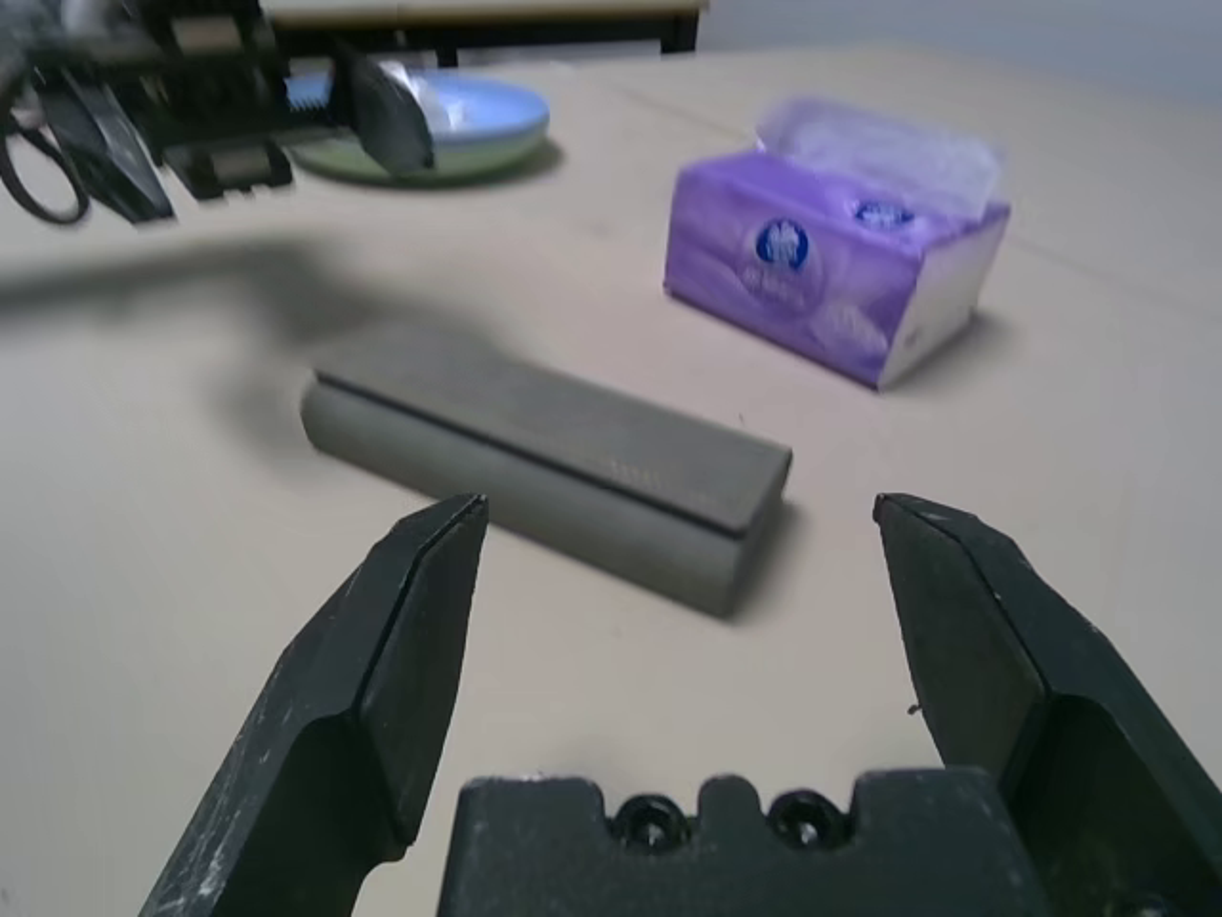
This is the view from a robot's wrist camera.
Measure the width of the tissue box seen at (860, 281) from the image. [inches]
3.0 in.

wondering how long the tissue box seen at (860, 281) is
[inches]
5.6 in.

